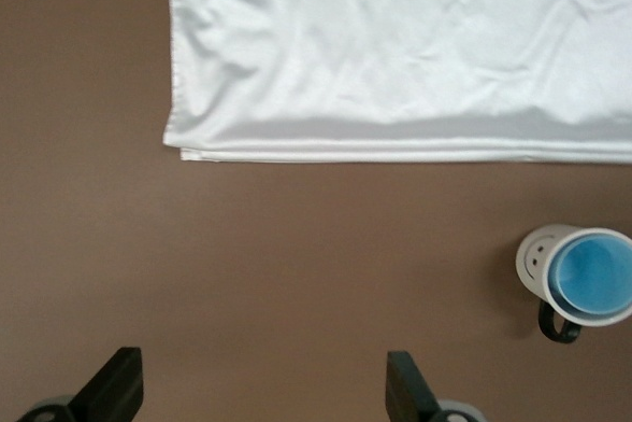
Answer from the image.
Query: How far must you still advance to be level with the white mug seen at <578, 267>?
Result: Approximately 25.6 cm
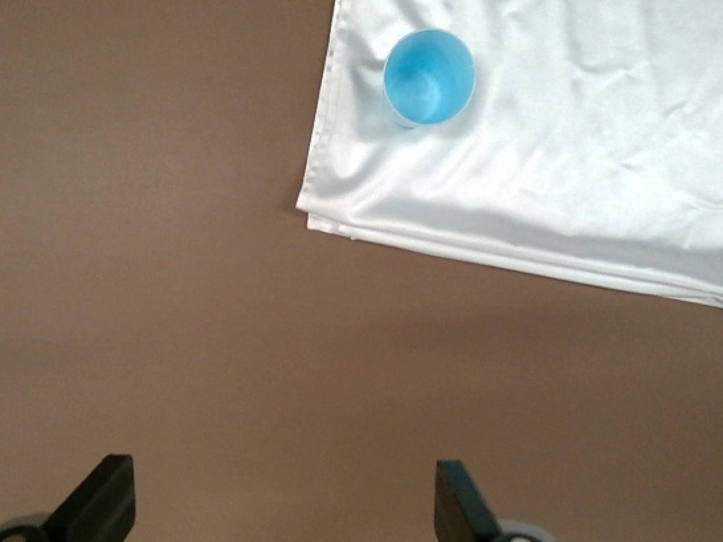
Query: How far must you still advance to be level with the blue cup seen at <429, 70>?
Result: Approximately 34.6 cm
